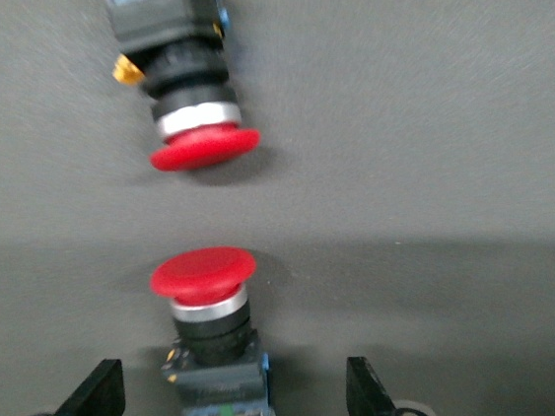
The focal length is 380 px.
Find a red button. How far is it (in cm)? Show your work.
Position in the image: (205, 276)
Endpoints: (151, 287), (255, 266)
Apparent size = √((255 - 151)² + (287 - 266)²) = 106 px
Actual size ≈ 3.8 cm
Distance = focal length × actual size / apparent size = 380 × 3.8 / 106 = 13.6 cm
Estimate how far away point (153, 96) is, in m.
0.12
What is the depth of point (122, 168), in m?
0.15
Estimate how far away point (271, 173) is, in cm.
15.3
